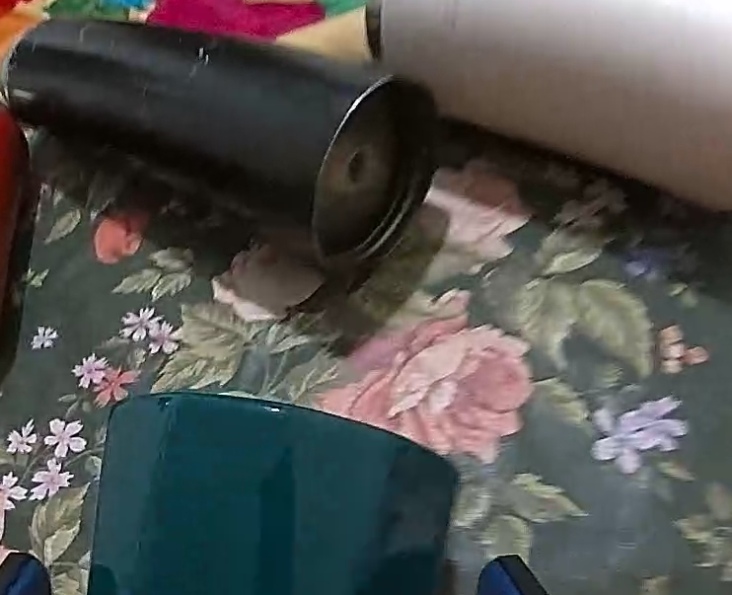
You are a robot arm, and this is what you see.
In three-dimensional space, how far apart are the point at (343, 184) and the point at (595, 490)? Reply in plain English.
That's roughly 10.3 centimetres.
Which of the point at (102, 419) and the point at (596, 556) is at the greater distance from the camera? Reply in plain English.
The point at (102, 419).
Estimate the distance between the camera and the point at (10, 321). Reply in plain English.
About 20.6 centimetres.
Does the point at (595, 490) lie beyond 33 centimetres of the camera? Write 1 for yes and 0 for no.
0
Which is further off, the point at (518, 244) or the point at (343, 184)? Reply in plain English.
The more distant is the point at (518, 244).
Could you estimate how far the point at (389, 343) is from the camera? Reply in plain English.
It's about 17.8 centimetres away.
